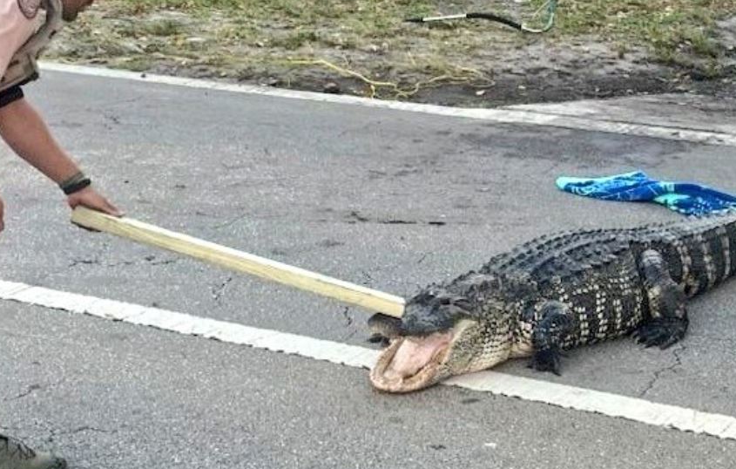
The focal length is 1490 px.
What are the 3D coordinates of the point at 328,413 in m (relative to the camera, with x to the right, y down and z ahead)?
(-0.12, 0.56, 4.66)

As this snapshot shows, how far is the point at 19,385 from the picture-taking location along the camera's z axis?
15.9 feet

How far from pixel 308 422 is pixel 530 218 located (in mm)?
2275

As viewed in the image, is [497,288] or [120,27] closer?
[497,288]

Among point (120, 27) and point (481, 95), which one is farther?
point (120, 27)

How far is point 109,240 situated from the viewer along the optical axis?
6.26 metres

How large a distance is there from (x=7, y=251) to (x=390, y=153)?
225 centimetres

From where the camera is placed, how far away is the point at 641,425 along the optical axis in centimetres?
460

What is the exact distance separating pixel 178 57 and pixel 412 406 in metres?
5.56

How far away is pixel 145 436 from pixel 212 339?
79 cm

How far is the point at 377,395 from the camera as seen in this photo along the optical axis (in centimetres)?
480

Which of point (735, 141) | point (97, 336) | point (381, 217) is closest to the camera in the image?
point (97, 336)

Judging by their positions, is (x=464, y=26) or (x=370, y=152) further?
(x=464, y=26)

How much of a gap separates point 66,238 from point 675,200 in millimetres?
2702

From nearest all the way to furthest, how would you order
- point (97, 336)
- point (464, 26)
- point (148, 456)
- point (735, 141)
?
point (148, 456), point (97, 336), point (735, 141), point (464, 26)

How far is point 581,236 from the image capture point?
18.1 ft

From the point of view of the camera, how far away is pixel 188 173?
7276 mm

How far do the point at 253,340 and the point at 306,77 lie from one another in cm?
429

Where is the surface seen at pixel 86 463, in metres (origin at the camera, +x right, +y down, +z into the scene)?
(-0.82, 0.66, 4.33)

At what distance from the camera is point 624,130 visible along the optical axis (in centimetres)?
810

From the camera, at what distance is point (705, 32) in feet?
33.8

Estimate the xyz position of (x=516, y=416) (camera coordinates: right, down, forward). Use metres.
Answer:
(0.46, 0.56, 4.68)

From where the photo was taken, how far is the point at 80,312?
5460mm
